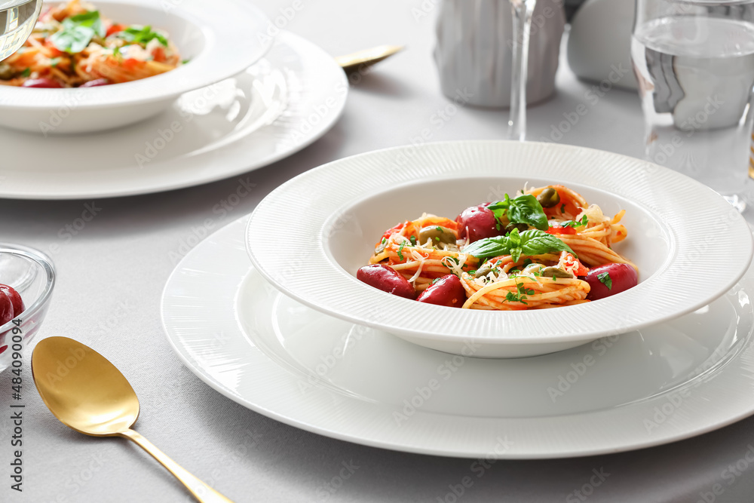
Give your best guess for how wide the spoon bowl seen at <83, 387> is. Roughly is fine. 4 cm.
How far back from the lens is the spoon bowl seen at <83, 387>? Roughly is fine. 57 cm.
